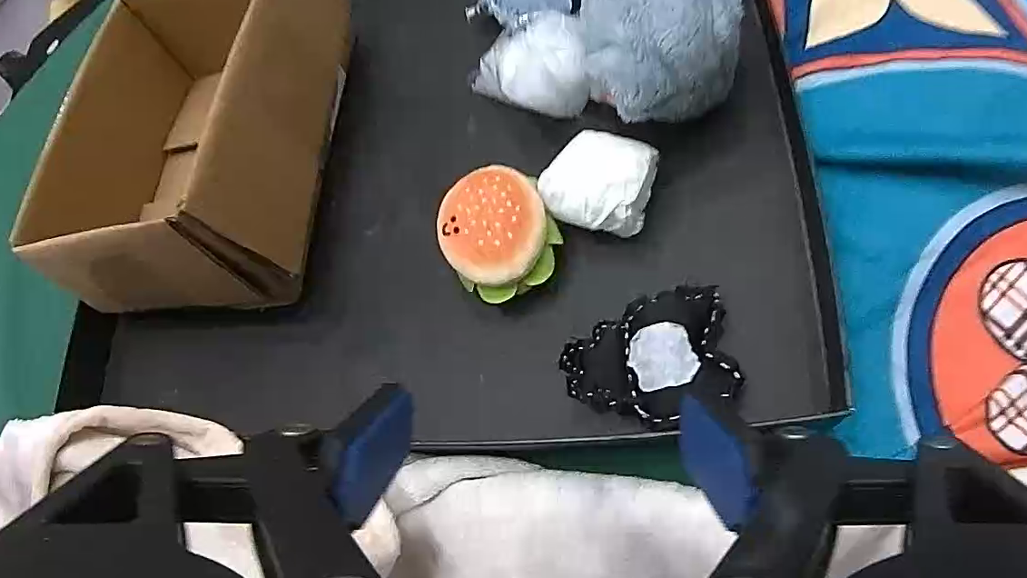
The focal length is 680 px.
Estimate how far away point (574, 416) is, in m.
0.26
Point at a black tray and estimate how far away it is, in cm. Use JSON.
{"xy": [810, 220], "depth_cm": 26.4}
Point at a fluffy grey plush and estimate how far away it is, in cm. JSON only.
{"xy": [659, 19], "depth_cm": 25.5}
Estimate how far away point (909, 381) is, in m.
0.23
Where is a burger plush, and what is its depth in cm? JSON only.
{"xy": [498, 233], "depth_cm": 27.7}
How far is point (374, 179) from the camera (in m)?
0.35
